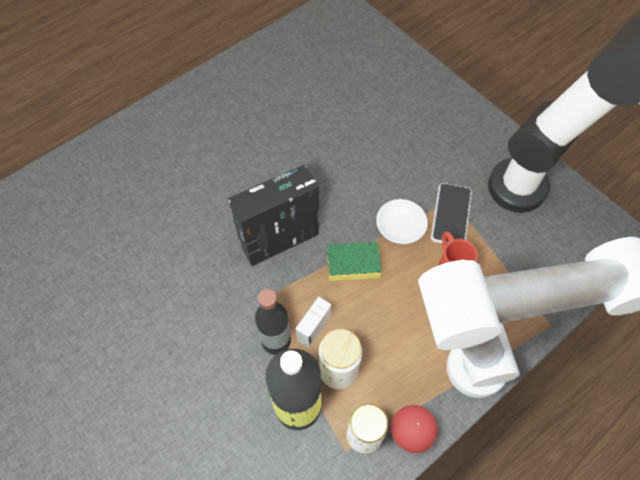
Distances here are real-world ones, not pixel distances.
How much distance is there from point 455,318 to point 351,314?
0.48 metres

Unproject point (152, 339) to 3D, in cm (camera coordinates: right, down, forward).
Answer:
(-33.9, 20.2, 120.6)

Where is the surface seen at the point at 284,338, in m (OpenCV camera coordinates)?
(-0.067, 0.186, 1.126)

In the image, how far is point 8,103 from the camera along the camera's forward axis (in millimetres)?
2345

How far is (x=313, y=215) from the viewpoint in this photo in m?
1.23

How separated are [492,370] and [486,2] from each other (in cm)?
205.8

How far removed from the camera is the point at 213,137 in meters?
1.44

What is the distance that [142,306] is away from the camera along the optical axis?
123.9cm

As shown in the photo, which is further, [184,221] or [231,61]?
[231,61]

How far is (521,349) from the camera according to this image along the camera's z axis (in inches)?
47.07

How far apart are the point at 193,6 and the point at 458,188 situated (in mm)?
1755

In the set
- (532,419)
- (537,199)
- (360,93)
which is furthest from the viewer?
(532,419)

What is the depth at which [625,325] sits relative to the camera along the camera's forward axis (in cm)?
191.9

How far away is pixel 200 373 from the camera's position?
46.21 inches

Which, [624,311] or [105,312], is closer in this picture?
[624,311]

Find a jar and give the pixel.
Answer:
(339,358)

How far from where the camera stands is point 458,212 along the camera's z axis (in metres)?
1.33

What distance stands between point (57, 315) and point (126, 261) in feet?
0.57
